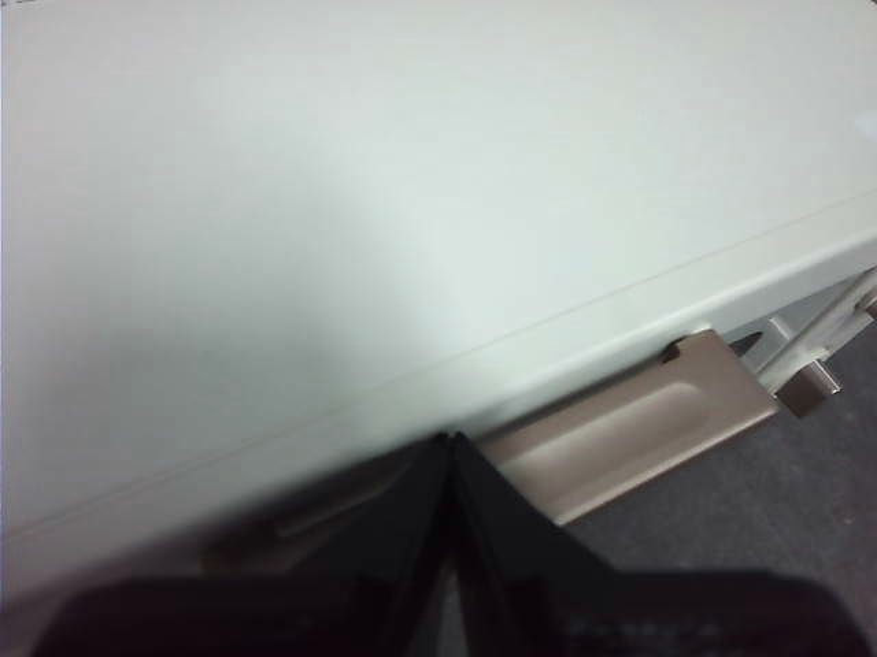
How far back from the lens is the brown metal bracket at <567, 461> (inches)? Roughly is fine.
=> 6 inches.
